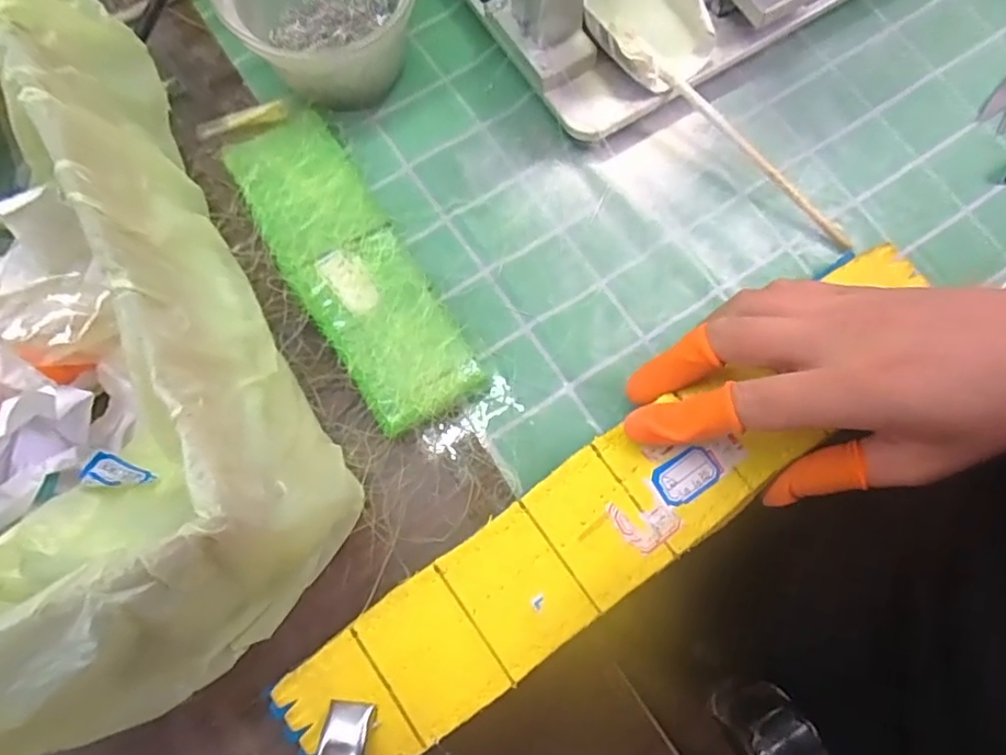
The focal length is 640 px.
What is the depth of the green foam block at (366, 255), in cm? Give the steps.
Opposite edges: (264, 130), (446, 416)
Physical size ≈ 17.1 cm
Size in the image = √((446 - 264)² + (416 - 130)²) = 339 px
Depth = focal length · physical size / size in the image = 640 · 17.1 / 339 = 32.3 cm
